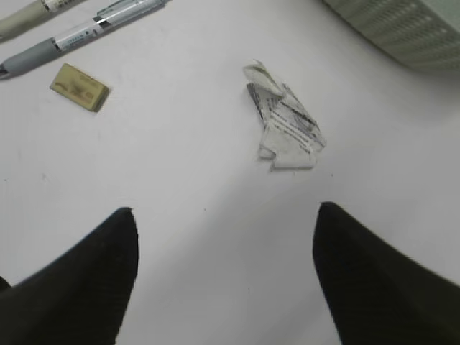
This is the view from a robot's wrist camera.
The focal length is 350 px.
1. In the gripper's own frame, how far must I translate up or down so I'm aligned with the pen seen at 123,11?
6.4 cm up
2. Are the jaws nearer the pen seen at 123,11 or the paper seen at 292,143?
The paper
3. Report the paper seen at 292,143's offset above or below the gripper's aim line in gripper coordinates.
2.8 cm down
